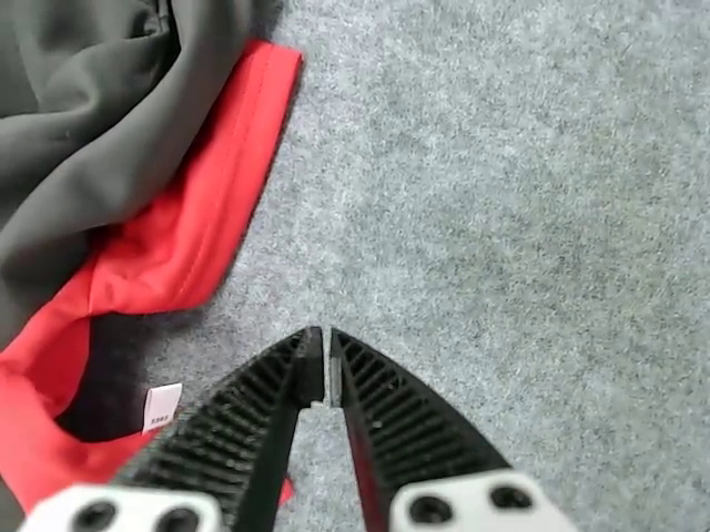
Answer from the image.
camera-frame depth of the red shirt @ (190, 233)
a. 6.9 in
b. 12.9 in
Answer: a. 6.9 in
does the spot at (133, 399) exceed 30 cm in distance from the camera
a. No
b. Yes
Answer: a. No
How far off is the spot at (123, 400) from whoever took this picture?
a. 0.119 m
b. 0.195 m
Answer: b. 0.195 m
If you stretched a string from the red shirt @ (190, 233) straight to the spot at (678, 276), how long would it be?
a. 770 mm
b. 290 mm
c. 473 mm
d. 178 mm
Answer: d. 178 mm
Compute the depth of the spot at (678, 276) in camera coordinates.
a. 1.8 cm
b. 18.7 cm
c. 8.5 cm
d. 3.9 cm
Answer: b. 18.7 cm
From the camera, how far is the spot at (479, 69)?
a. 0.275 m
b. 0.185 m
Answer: b. 0.185 m
